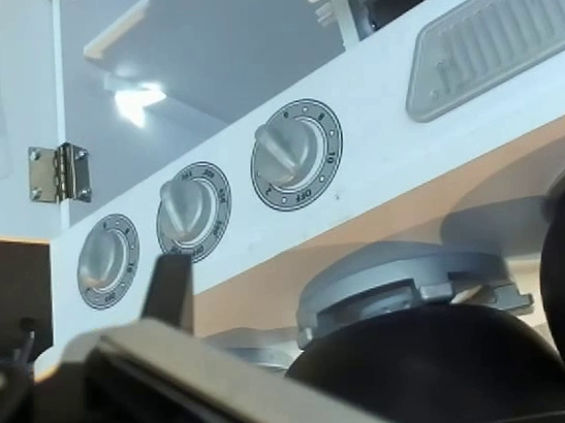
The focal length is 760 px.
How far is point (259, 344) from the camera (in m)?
0.495
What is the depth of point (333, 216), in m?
0.358
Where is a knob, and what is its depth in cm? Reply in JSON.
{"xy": [287, 143], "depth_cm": 38.2}
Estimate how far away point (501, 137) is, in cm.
31.1
